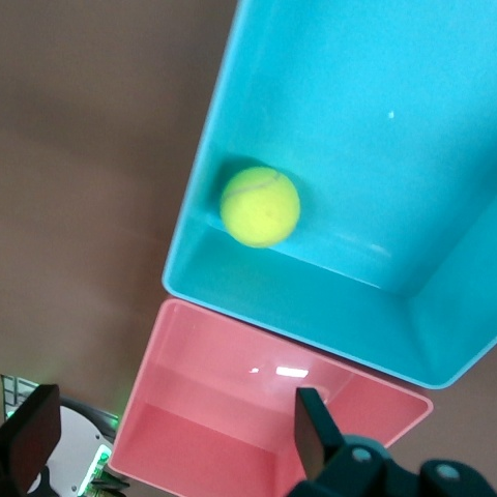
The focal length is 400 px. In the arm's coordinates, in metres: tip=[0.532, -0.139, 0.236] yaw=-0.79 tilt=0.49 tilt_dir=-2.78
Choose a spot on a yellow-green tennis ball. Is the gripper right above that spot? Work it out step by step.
Yellow-green tennis ball: pixel (259, 199)
Where the gripper would land: (239, 205)
Gap right in the picture ~ 0.015 m
Gap up in the picture ~ 0.006 m
Picture right, in the arm's axes = (cos(yaw), sin(yaw)) = (cos(-0.79), sin(-0.79)) = (0.704, -0.710)
Picture up, in the arm's axes = (-sin(yaw), cos(yaw)) = (0.710, 0.704)
Move = gap right * picture right + gap up * picture up = 0.015 * (0.704, -0.710) + 0.006 * (0.710, 0.704) = (0.015, -0.006) m
Target = tip + move = (0.532, -0.139) + (0.015, -0.006) = (0.547, -0.145) m
Distance to move = sqrt(0.015**2 + (-0.006)**2) = 0.016 m
Lined up (within 0.02 m)? 0.016 < 0.02, so yes
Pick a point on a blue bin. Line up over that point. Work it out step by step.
Blue bin: pixel (395, 108)
Where the gripper would land: (239, 205)
Gap right in the picture ~ 0.110 m
Gap up in the picture ~ 0.066 m
Picture right, in the arm's axes = (cos(yaw), sin(yaw)) = (cos(-0.79), sin(-0.79)) = (0.704, -0.710)
Picture up, in the arm's axes = (-sin(yaw), cos(yaw)) = (0.710, 0.704)
Move = gap right * picture right + gap up * picture up = 0.110 * (0.704, -0.710) + 0.066 * (0.710, 0.704) = (0.124, -0.032) m
Target = tip + move = (0.532, -0.139) + (0.124, -0.032) = (0.656, -0.171) m
Distance to move = sqrt(0.124**2 + (-0.032)**2) = 0.128 m
Lined up already (within 0.02 m)? 0.128 >= 0.02, so no
